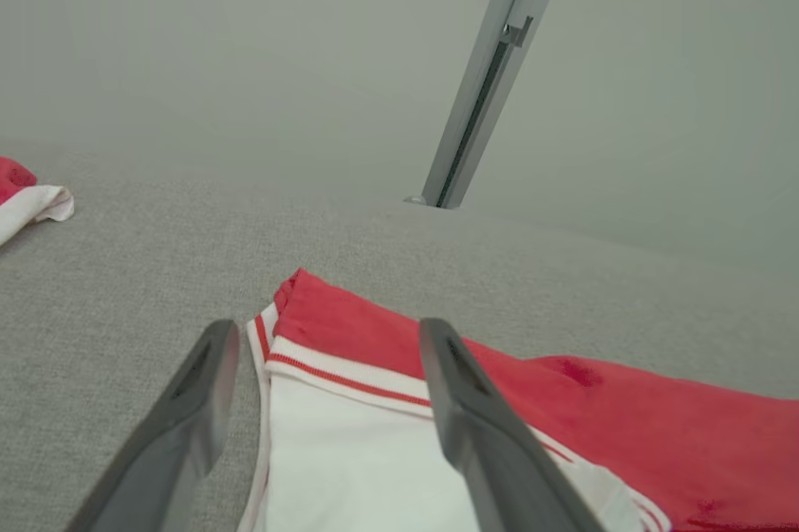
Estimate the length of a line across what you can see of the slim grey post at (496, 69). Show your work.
Actual size: about 6.4 cm
Opposite edges: (470, 59), (515, 77)
Size in the image = sqrt((515 - 470)^2 + (77 - 59)^2) = 48 px
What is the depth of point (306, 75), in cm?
61.9
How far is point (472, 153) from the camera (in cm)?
68.1
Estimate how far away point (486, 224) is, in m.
0.401
